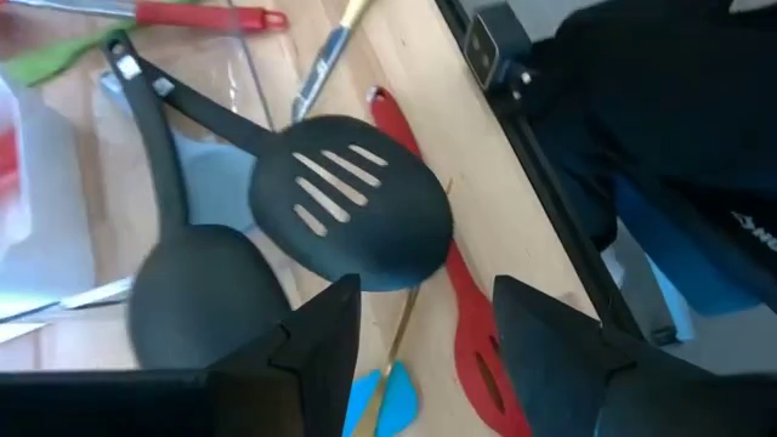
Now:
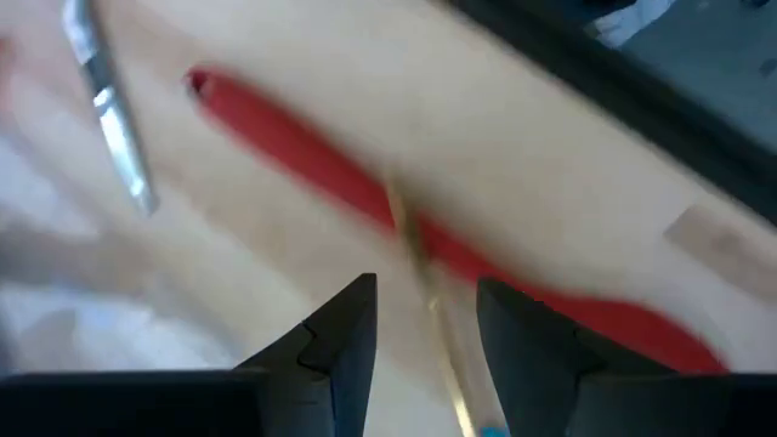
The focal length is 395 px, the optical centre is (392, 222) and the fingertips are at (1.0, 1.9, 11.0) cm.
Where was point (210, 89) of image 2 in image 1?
[382, 99]
